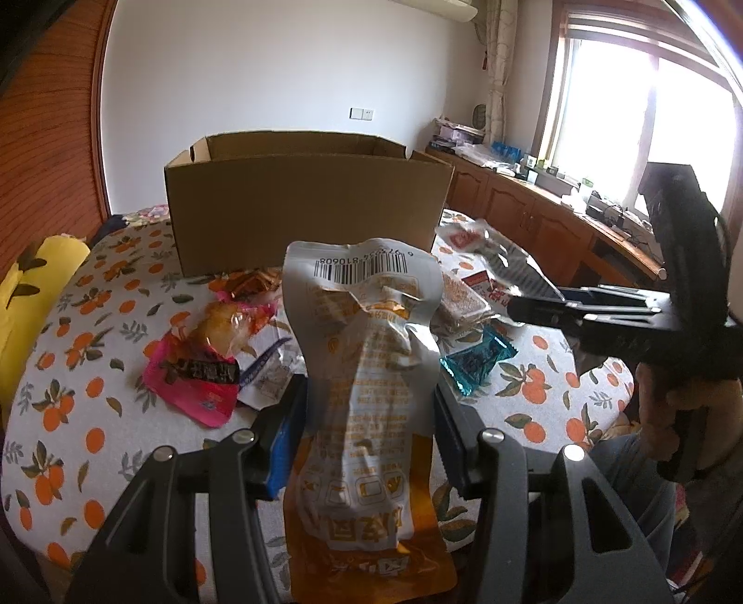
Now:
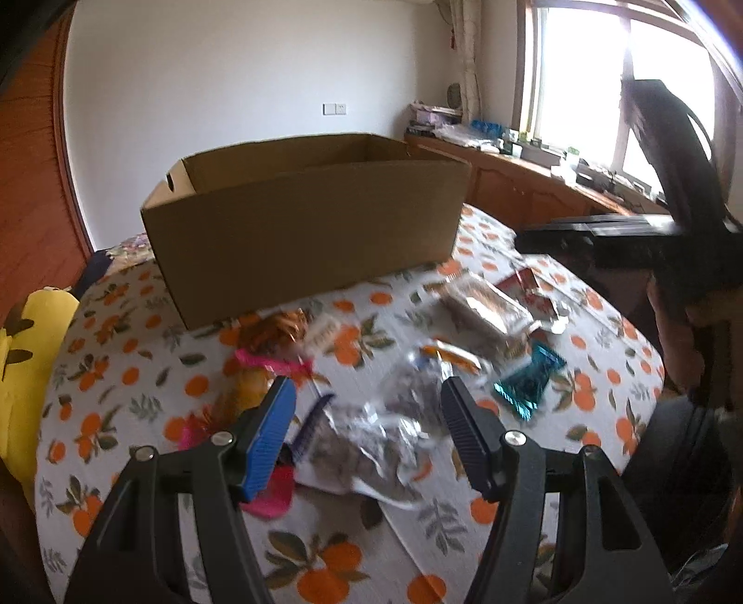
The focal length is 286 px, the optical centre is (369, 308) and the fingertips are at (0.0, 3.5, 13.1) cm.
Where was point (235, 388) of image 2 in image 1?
[209, 317]
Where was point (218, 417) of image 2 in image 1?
[189, 336]
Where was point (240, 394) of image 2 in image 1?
[211, 320]
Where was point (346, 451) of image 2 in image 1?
[285, 379]
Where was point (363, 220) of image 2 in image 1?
[346, 201]
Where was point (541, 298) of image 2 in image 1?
[507, 297]
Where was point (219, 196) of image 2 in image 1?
[231, 164]
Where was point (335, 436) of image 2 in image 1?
[280, 367]
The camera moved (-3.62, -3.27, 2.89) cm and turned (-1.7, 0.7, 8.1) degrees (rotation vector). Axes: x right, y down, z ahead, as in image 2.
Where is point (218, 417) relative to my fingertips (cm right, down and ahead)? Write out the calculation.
Match in image 1: (189, 336)
Lens distortion: too large to triangulate
Estimated depth ≈ 14.1 cm
Right of the camera ≈ -8.8 cm
Down from the camera ≈ 6.4 cm
Offset = (right, down, depth) - fingertips = (-8.8, 6.4, 14.1) - (0.0, 3.5, 13.1) = (-8.8, 2.9, 1.0) cm
Would the fingertips close on that exact spot? no
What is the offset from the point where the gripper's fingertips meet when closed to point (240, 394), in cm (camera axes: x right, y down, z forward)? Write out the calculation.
Match in image 1: (211, 320)
Lens distortion: too large to triangulate
Estimated depth ≈ 14.6 cm
Right of the camera ≈ -7.3 cm
Down from the camera ≈ 4.9 cm
Offset = (right, down, depth) - fingertips = (-7.3, 4.9, 14.6) - (0.0, 3.5, 13.1) = (-7.3, 1.4, 1.5) cm
Would the fingertips close on that exact spot? no
